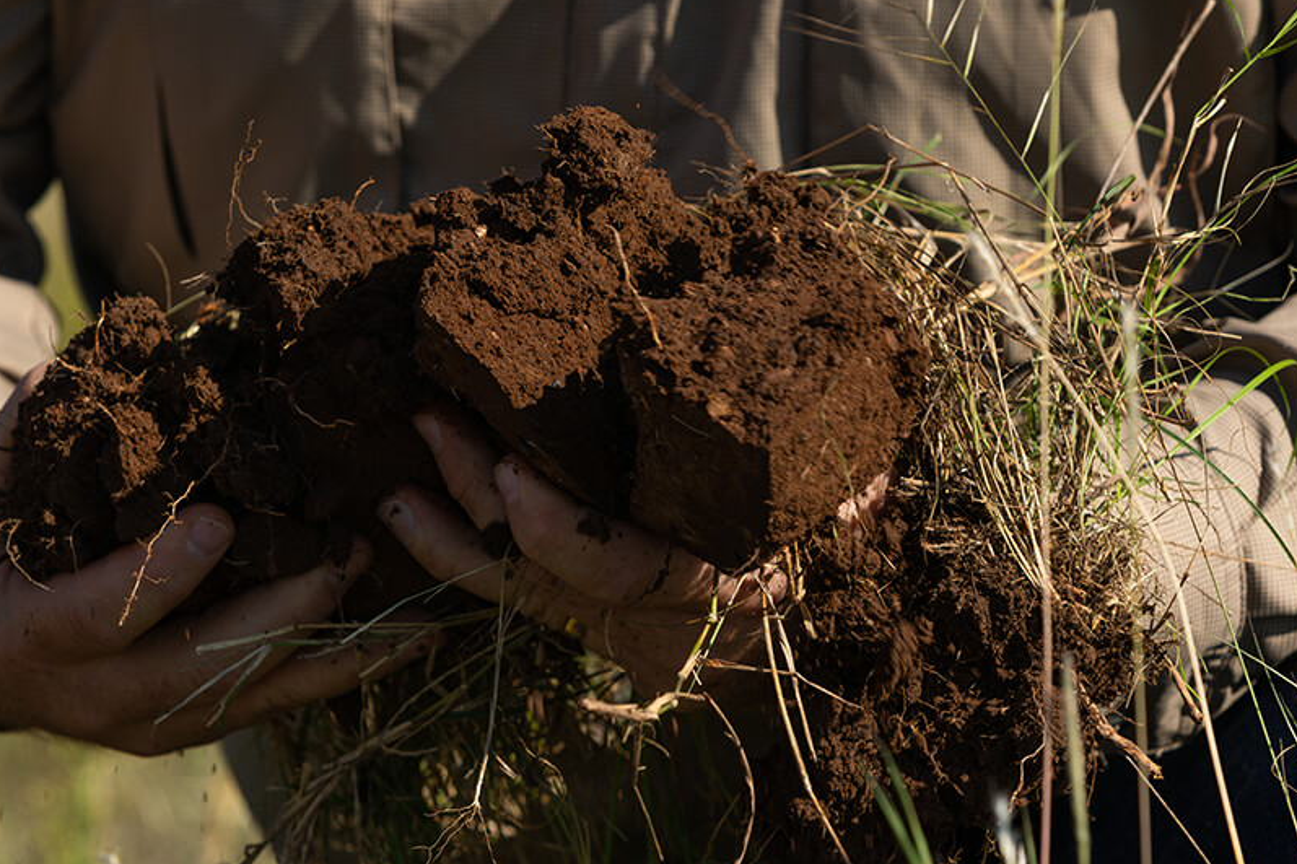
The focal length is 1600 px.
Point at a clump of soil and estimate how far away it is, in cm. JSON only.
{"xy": [598, 402], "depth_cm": 45.2}
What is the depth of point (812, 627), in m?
0.458
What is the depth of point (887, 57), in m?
0.566
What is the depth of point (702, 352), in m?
0.426
